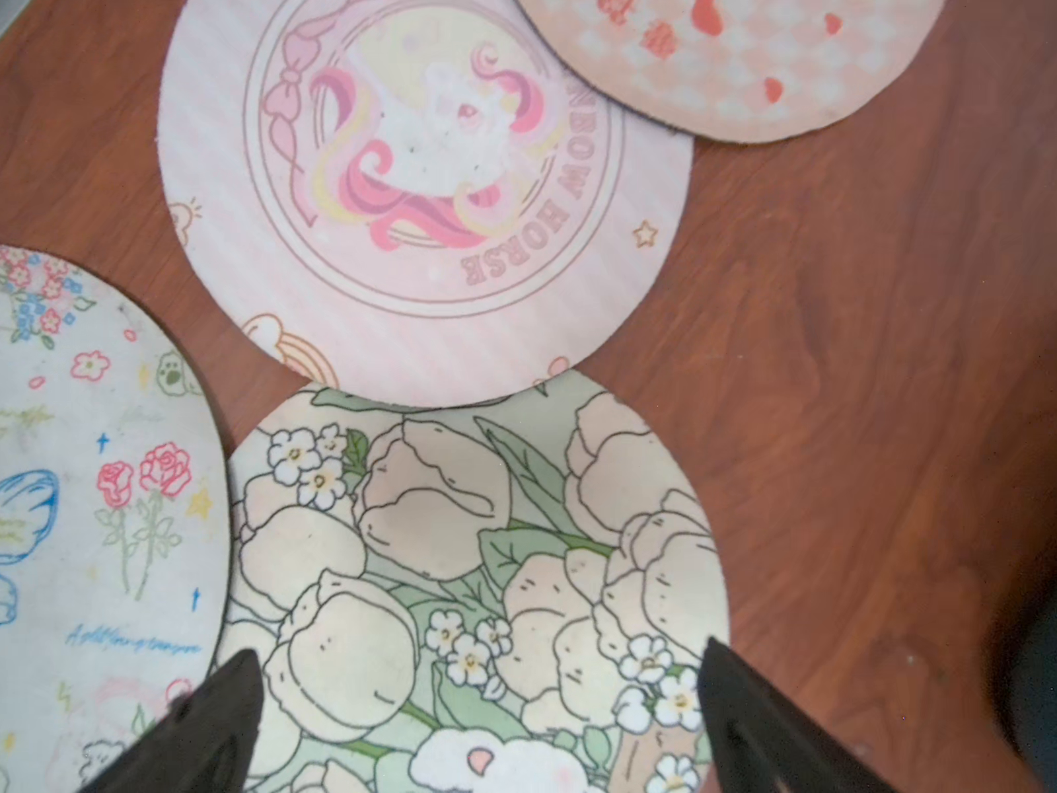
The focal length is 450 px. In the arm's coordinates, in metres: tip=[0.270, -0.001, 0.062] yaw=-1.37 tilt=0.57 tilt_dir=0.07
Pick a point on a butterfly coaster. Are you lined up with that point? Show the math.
Butterfly coaster: at (18, 515)
Going straight down, the gripper lands at: (472, 591)
Error right in the picture ≈ -0.138 m
Error up in the picture ≈ 0.024 m
Picture right, in the arm's axes = (cos(yaw), sin(yaw)) = (cos(-1.37), sin(-1.37)) = (0.199, -0.980)
Picture up, in the arm's axes = (-sin(yaw), cos(yaw)) = (0.980, 0.199)
Move = error right * picture right + error up * picture up = -0.138 * (0.199, -0.980) + 0.024 * (0.980, 0.199) = (-0.004, 0.140) m
Target = tip + move = (0.270, -0.001) + (-0.004, 0.140) = (0.266, 0.139) m
Length of the move = sqrt((-0.004)^2 + 0.140^2) = 0.140 m
Lined up (within 0.02 m)? 0.140 >= 0.02, so no
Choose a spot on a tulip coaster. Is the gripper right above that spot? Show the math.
Tulip coaster: at (477, 584)
Going straight down, the gripper lands at: (472, 591)
Error right in the picture ≈ 0.001 m
Error up in the picture ≈ 0.002 m
Picture right, in the arm's axes = (cos(yaw), sin(yaw)) = (cos(-1.37), sin(-1.37)) = (0.199, -0.980)
Picture up, in the arm's axes = (-sin(yaw), cos(yaw)) = (0.980, 0.199)
Move = error right * picture right + error up * picture up = 0.001 * (0.199, -0.980) + 0.002 * (0.980, 0.199) = (0.002, -0.001) m
Target = tip + move = (0.270, -0.001) + (0.002, -0.001) = (0.272, -0.002) m
Length of the move = sqrt(0.002^2 + (-0.001)^2) = 0.002 m
Lined up (within 0.02 m)? 0.002 < 0.02, so yes
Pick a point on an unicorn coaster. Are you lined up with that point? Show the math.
Unicorn coaster: at (422, 186)
Going straight down, the gripper lands at: (472, 591)
Error right in the picture ≈ -0.018 m
Error up in the picture ≈ 0.123 m
Picture right, in the arm's axes = (cos(yaw), sin(yaw)) = (cos(-1.37), sin(-1.37)) = (0.199, -0.980)
Picture up, in the arm's axes = (-sin(yaw), cos(yaw)) = (0.980, 0.199)
Move = error right * picture right + error up * picture up = -0.018 * (0.199, -0.980) + 0.123 * (0.980, 0.199) = (0.117, 0.042) m
Target = tip + move = (0.270, -0.001) + (0.117, 0.042) = (0.387, 0.041) m
Length of the move = sqrt(0.117^2 + 0.042^2) = 0.124 m
Lined up (within 0.02 m)? 0.124 >= 0.02, so no
